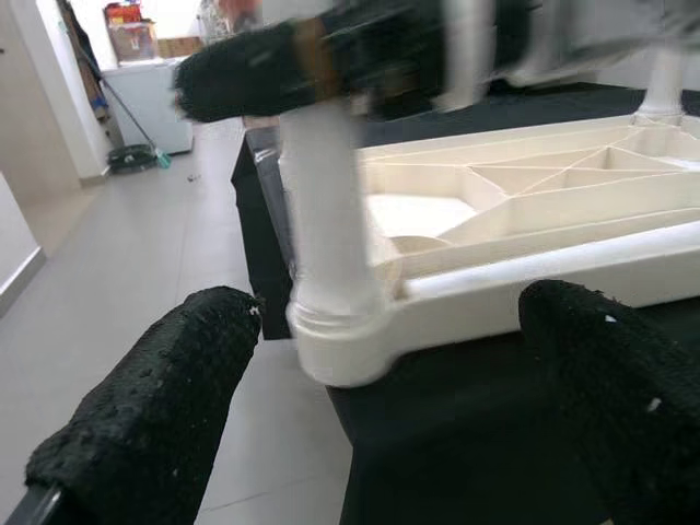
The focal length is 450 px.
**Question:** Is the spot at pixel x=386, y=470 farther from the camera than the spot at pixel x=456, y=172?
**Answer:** nope

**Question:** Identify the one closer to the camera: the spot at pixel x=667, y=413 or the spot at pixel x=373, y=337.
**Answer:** the spot at pixel x=667, y=413

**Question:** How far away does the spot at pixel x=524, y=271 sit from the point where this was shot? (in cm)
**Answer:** 24.4 cm

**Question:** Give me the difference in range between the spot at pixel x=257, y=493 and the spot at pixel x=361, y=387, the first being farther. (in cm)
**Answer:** 73.2 cm

